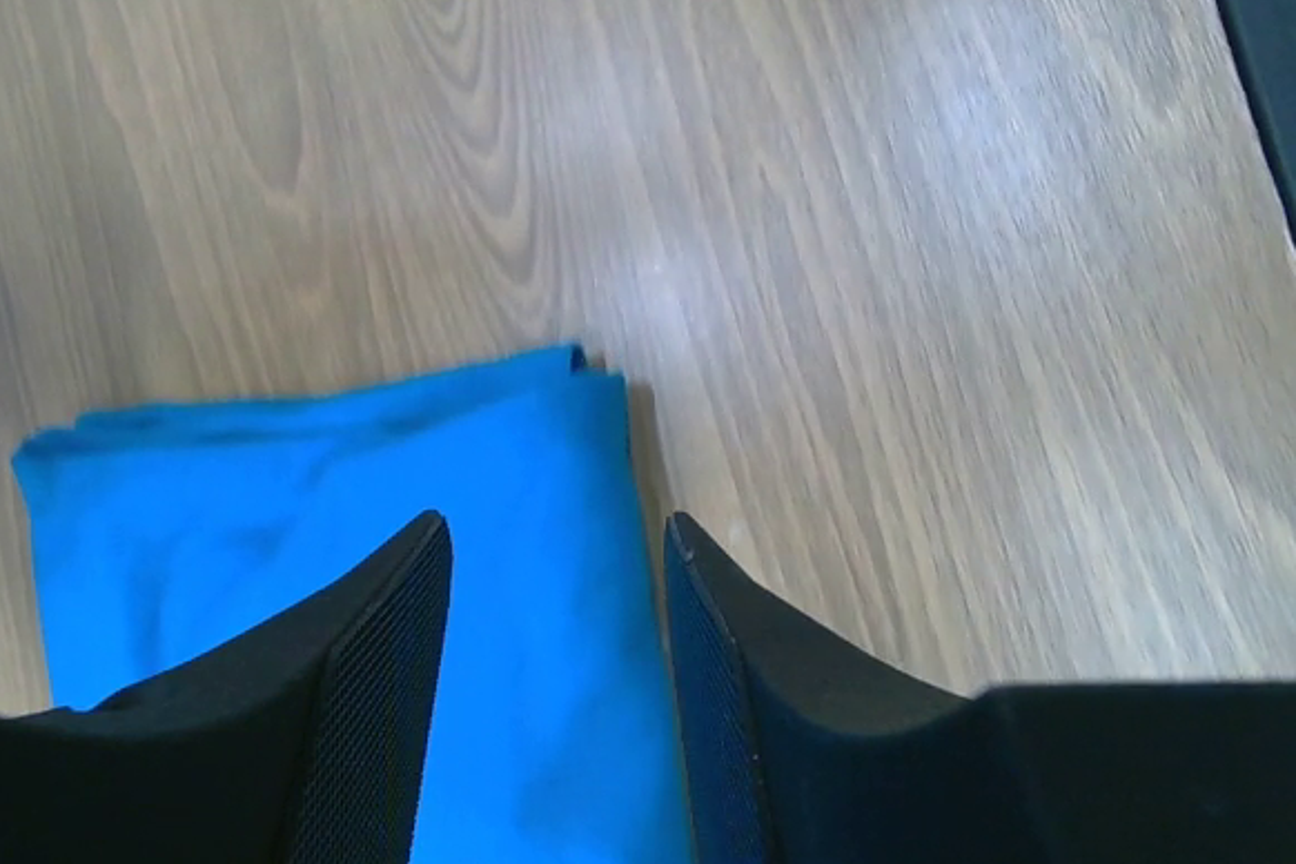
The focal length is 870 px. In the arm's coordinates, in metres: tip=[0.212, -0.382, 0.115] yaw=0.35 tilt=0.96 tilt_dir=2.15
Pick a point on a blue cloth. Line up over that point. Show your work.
Blue cloth: at (185, 522)
Spot straight below the gripper: (682, 494)
Error right in the picture ≈ -0.153 m
Error up in the picture ≈ -0.009 m
Picture right, in the arm's axes = (cos(yaw), sin(yaw)) = (cos(0.35), sin(0.35)) = (0.939, 0.343)
Picture up, in the arm's axes = (-sin(yaw), cos(yaw)) = (-0.343, 0.939)
Move = error right · picture right + error up · picture up = -0.153 · (0.939, 0.343) + (-0.009) · (-0.343, 0.939) = (-0.141, -0.061) m
Target = tip + move = (0.212, -0.382) + (-0.141, -0.061) = (0.071, -0.443) m
Length of the move = √((-0.141)² + (-0.061)²) = 0.154 m
Lined up to begin with (within 0.02 m)? 0.154 ≥ 0.02, so no
